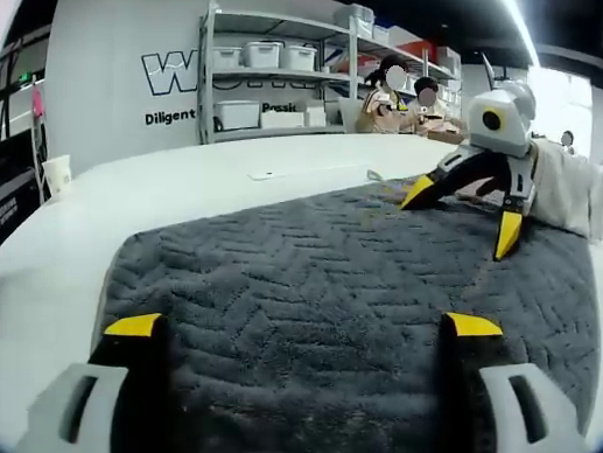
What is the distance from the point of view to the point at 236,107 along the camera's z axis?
202.2cm

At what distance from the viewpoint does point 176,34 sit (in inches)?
66.32

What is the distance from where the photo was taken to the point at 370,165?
474 millimetres

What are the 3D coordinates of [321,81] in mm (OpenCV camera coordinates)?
(242, -1743, 2604)

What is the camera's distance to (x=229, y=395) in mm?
80

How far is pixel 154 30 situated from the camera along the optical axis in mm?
1537

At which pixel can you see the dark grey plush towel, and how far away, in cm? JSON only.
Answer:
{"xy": [331, 280], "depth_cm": 15.3}

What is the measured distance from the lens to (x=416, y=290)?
140 millimetres

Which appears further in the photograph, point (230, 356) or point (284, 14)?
point (284, 14)

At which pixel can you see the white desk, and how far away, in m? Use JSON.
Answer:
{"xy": [215, 169], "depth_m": 0.450}

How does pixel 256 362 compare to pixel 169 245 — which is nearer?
pixel 256 362

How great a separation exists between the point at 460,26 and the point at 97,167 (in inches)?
201.82

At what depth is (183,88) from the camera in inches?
78.69

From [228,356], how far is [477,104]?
1.000 ft

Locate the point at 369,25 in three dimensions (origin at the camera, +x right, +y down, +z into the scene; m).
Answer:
(0.818, -2.376, 2.132)

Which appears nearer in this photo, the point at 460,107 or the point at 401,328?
the point at 401,328

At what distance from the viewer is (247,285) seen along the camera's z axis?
0.148 m

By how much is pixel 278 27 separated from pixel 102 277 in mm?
2731

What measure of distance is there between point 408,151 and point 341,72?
8.449 ft
